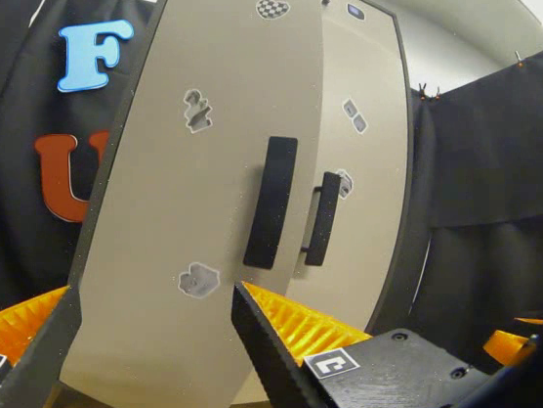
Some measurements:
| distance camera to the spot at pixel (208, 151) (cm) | 33.9 |
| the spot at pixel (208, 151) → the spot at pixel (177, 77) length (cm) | 12.0 |
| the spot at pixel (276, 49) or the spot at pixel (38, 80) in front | spot at pixel (276, 49) |
